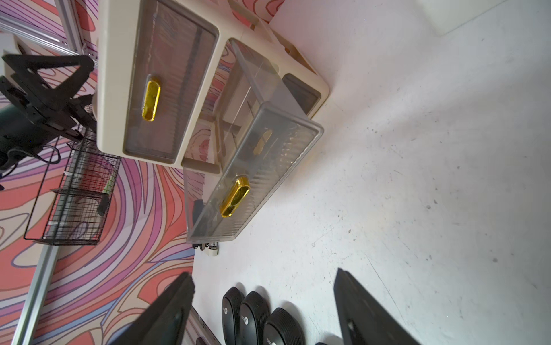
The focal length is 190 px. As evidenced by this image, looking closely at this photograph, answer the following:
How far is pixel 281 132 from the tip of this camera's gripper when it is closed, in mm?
108

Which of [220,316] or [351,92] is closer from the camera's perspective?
[351,92]

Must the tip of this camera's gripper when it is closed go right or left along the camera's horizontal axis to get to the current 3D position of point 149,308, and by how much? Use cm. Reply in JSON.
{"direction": "left", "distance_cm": 4.4}

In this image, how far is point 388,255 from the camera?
0.18 m

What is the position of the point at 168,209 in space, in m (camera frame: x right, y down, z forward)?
(-0.349, 0.124, 0.692)

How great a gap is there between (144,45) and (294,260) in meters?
0.30

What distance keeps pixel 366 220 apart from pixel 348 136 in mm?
98

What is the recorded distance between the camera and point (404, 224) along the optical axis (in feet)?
0.58

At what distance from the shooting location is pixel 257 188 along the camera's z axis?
0.673 feet

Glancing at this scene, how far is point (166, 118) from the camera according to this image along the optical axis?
24.0 centimetres

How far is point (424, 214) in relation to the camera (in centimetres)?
16.6

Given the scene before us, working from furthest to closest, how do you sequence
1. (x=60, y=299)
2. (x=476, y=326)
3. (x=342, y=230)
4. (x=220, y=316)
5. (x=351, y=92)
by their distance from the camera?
1. (x=60, y=299)
2. (x=220, y=316)
3. (x=351, y=92)
4. (x=342, y=230)
5. (x=476, y=326)

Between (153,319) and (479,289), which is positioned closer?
(153,319)

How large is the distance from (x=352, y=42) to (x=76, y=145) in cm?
74.4

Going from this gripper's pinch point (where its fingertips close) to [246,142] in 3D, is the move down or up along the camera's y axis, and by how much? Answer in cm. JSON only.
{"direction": "up", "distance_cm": 7.3}

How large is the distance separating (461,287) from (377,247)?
0.06 meters

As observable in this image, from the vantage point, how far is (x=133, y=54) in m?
0.18

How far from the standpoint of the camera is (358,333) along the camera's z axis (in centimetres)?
7.5

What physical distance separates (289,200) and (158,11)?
0.858 feet

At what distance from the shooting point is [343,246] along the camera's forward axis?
0.22 meters

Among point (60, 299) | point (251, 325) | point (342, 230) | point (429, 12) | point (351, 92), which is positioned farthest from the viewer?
point (60, 299)

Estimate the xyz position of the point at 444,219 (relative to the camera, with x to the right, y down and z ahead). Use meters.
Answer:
(0.144, 0.035, 0.155)

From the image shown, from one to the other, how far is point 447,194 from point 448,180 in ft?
0.04

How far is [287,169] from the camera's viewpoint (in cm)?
19.7

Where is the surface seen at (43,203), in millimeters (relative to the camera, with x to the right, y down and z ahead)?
(-598, 81, 518)

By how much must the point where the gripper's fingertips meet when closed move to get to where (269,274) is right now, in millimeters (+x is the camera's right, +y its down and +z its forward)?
(5, 107, 224)

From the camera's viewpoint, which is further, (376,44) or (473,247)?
(376,44)
